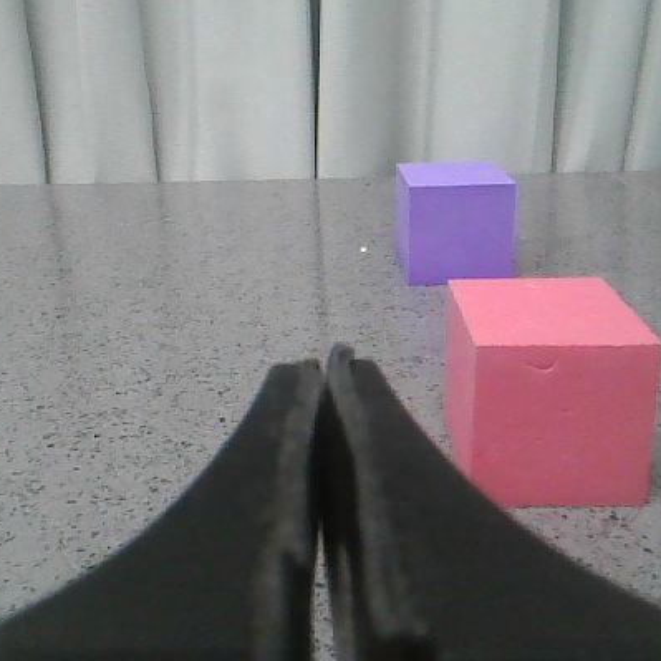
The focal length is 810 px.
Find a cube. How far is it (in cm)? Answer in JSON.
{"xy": [554, 363], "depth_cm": 26.0}
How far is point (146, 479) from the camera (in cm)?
29.6
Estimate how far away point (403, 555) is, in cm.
6.8
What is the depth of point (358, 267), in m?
0.508
